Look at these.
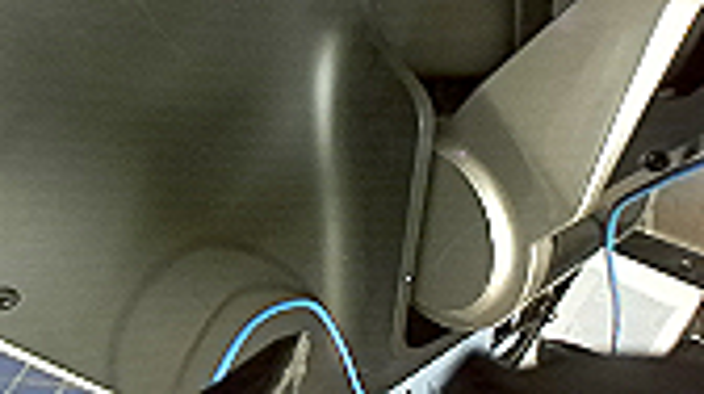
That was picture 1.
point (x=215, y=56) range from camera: 16.5 cm
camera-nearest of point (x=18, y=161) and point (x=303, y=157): point (x=18, y=161)
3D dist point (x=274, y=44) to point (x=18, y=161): 11.2 cm
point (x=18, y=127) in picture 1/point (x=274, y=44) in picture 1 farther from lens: point (x=274, y=44) in picture 1
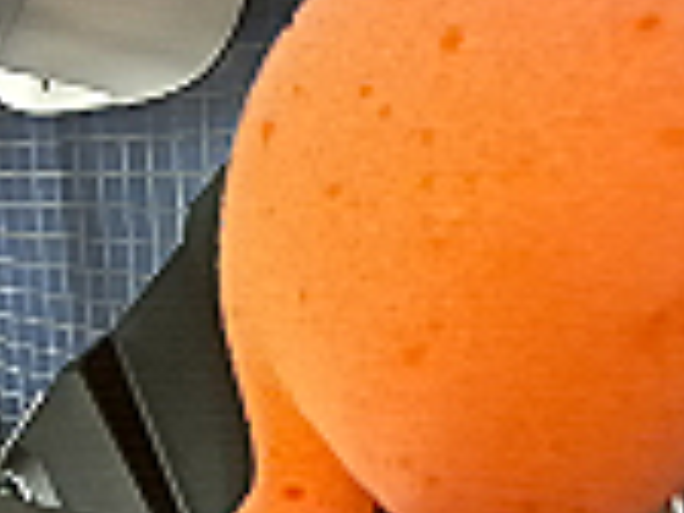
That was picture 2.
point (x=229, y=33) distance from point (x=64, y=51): 19.4 cm
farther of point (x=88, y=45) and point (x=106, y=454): point (x=88, y=45)
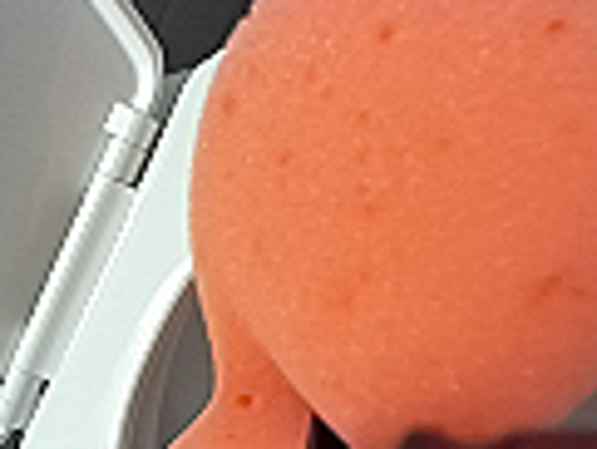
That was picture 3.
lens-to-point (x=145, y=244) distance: 24.8 cm
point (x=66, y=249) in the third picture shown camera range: 25.7 cm
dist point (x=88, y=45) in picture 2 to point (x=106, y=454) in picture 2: 44.1 cm
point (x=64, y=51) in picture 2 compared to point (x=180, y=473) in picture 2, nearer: point (x=180, y=473) in picture 2
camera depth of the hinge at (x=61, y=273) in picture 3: 25.7 cm
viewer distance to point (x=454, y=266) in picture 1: 21.3 cm
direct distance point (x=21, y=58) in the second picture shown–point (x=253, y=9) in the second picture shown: 26.8 cm
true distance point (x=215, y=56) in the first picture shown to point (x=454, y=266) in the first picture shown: 16.2 cm
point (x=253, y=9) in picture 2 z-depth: 65.8 cm
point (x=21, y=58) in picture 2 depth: 58.2 cm
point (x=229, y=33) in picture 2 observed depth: 67.9 cm
